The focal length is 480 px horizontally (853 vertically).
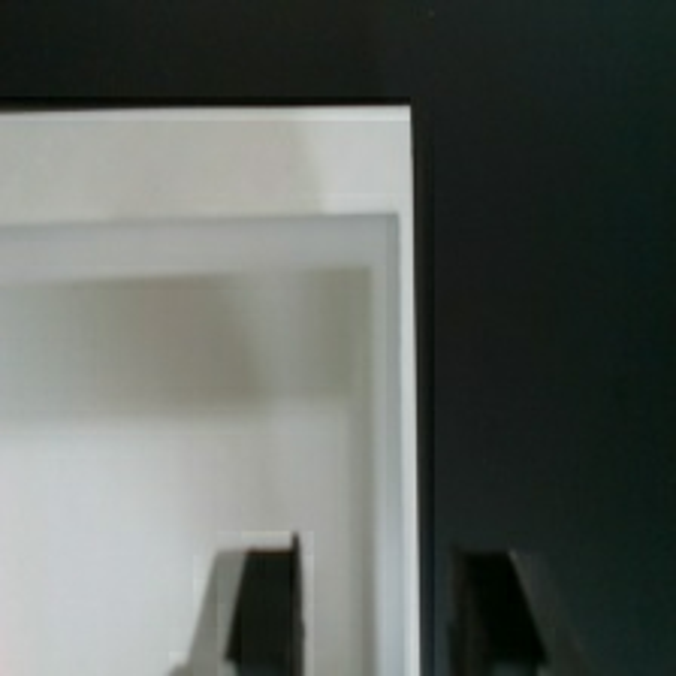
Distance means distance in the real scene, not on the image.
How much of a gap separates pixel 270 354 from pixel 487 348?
88 millimetres

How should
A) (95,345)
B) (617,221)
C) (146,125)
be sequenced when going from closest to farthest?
(146,125), (95,345), (617,221)

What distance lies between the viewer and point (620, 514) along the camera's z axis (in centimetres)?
20.7

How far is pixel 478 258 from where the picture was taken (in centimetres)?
19.3

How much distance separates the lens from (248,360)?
0.597ft

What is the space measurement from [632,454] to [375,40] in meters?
0.147

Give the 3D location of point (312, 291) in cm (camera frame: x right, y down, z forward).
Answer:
(-1.2, -0.9, 18.1)

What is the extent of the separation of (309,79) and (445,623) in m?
0.135

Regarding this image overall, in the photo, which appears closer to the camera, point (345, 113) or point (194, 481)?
point (345, 113)

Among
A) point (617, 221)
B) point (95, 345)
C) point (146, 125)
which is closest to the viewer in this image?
point (146, 125)

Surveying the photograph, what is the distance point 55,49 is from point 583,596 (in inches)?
9.48

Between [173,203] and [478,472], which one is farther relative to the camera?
[478,472]

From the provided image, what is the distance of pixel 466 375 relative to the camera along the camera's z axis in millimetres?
195

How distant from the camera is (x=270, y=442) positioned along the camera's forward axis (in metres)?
0.184

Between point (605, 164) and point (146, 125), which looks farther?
point (605, 164)

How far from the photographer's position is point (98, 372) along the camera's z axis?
0.576 feet

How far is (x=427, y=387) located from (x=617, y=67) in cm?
10.8

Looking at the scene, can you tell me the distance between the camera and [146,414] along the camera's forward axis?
179 mm

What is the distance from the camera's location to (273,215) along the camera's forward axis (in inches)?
5.99

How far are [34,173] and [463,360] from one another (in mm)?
153

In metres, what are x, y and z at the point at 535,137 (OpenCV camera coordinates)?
(0.078, -0.045, 0.194)

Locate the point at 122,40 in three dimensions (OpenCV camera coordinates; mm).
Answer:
(-79, -59, 171)

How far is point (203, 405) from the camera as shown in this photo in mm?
181
